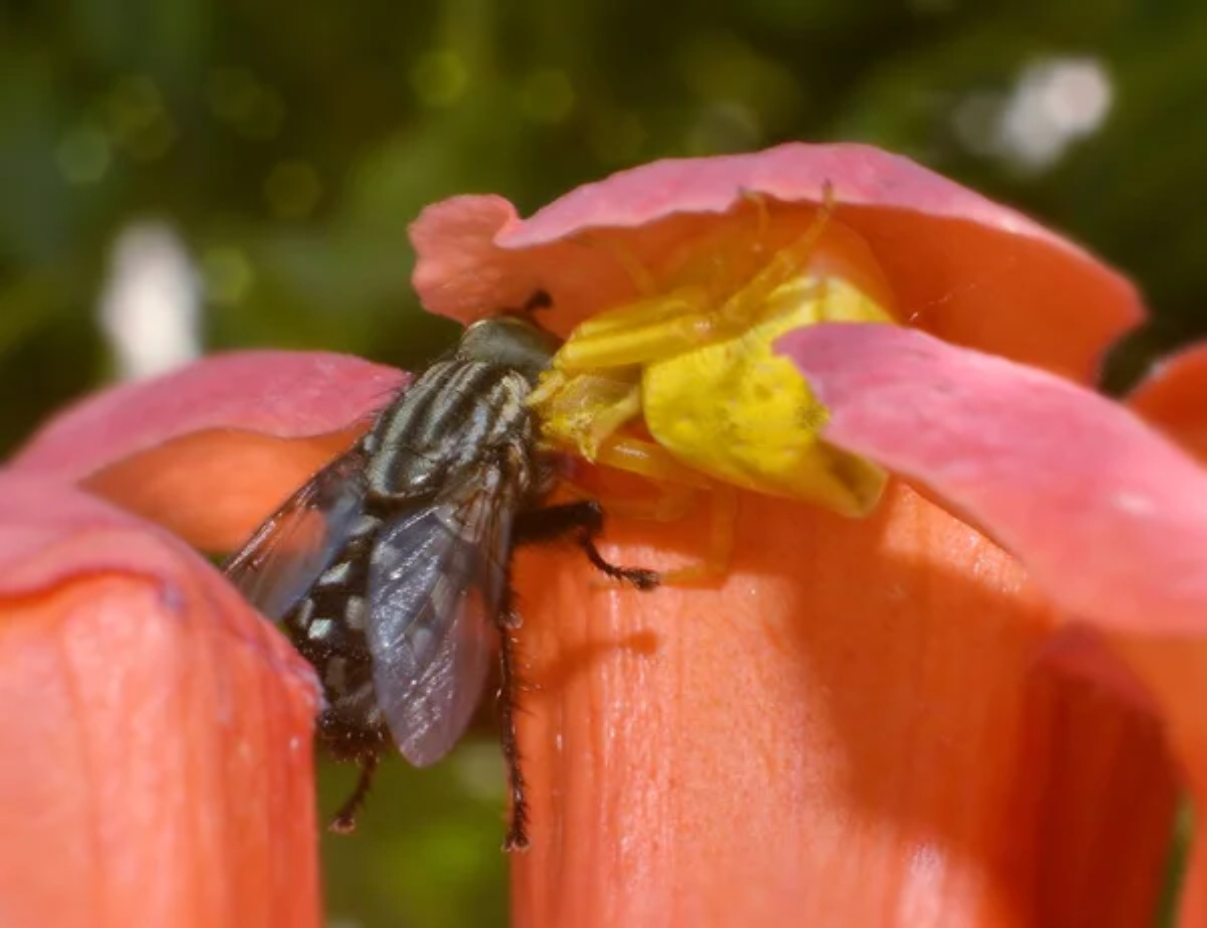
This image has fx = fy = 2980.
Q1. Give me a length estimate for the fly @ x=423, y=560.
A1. About 1.5 centimeters

